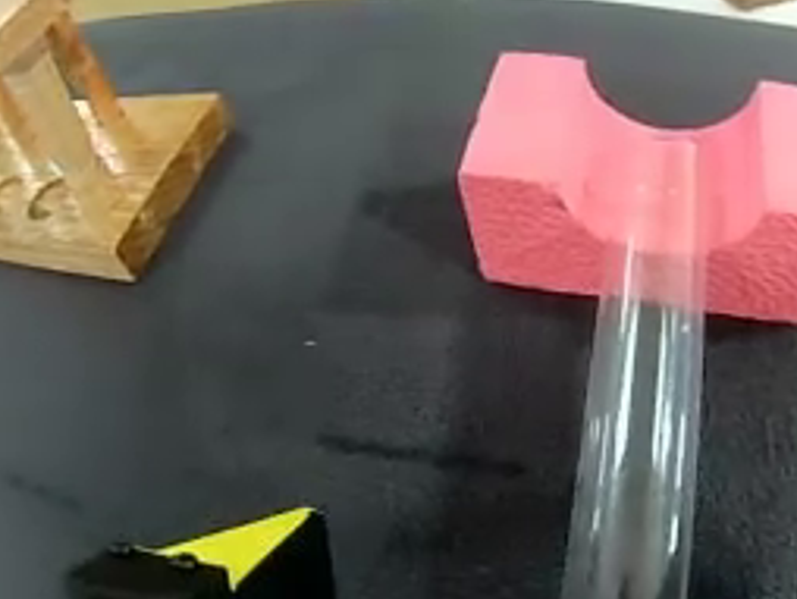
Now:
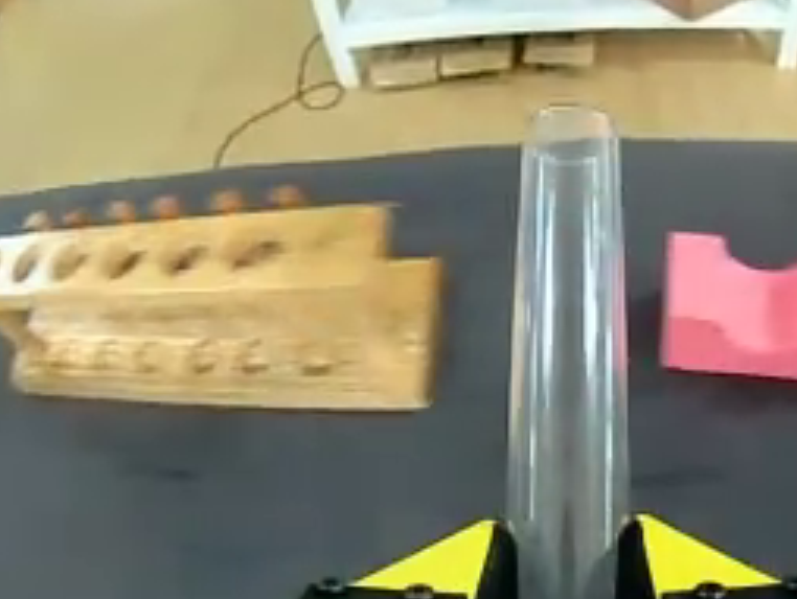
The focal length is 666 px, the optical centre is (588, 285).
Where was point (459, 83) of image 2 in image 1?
hidden
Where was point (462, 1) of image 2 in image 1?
out of view
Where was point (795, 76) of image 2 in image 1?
out of view
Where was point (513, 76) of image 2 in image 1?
hidden
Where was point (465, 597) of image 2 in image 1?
on the gripper
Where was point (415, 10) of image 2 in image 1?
out of view
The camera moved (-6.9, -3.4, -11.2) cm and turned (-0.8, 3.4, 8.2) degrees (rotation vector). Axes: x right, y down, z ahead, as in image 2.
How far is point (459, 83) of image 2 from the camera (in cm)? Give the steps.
Same point in image 1: hidden, so can't triangulate
Depth ~ 160.1 cm
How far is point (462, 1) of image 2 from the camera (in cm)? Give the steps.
Same point in image 1: out of view, so can't triangulate
Depth ~ 148.1 cm
